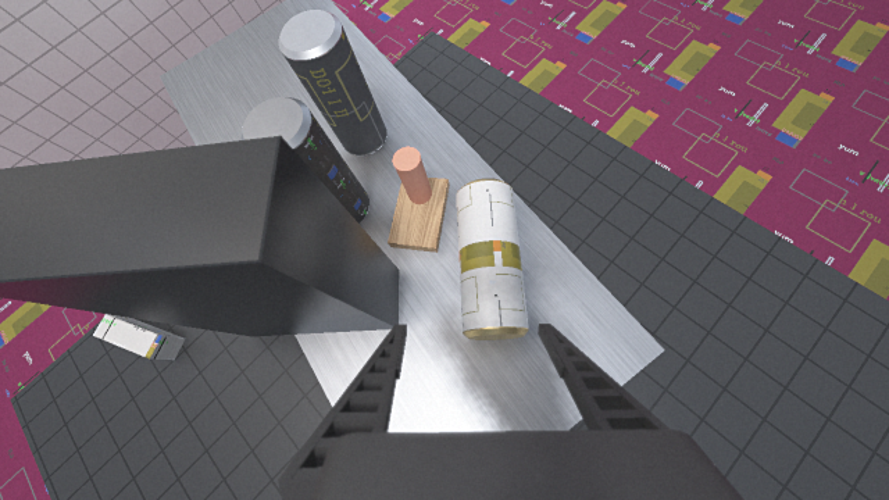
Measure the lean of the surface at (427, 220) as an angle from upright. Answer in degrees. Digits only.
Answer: 90
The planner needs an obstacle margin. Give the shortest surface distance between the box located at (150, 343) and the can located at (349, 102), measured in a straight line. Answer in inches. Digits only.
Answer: 9.9
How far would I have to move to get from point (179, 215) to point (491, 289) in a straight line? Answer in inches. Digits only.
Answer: 7.7
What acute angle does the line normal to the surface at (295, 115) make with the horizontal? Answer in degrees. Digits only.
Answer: 89
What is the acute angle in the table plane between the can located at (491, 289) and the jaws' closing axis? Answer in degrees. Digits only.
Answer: 89
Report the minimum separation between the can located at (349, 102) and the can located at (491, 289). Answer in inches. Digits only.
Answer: 4.6
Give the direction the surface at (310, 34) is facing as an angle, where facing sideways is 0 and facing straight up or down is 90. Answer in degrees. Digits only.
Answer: 90
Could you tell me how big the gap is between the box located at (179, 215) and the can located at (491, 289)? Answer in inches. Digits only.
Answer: 2.4
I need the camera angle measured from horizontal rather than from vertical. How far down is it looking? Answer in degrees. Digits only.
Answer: 69
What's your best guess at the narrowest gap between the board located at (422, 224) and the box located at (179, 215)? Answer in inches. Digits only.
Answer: 0.9
